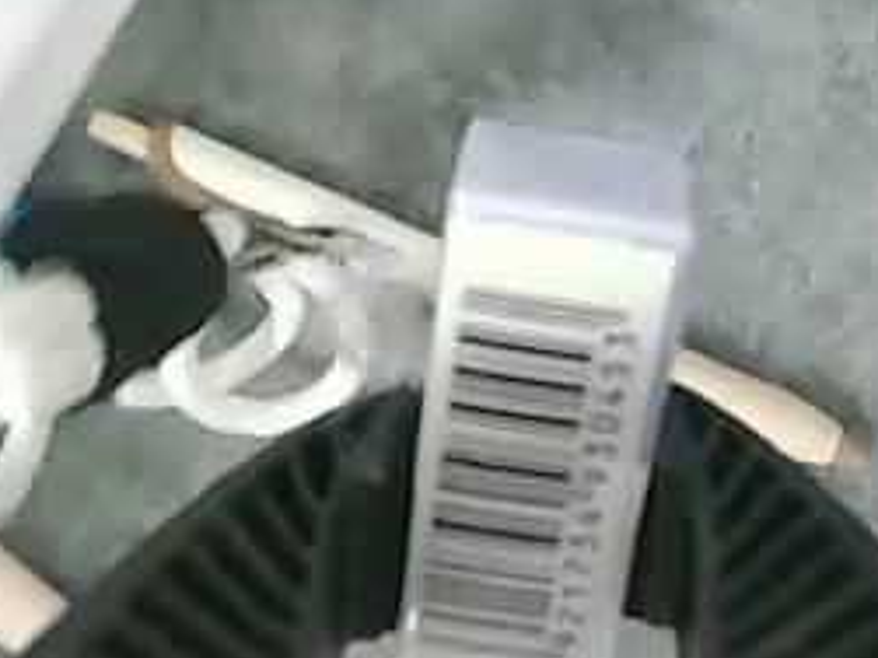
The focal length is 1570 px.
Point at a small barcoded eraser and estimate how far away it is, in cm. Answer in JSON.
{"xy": [561, 267], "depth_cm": 11.0}
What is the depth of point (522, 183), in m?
0.112
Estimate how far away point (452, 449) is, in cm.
11.7
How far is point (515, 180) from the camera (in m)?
0.112
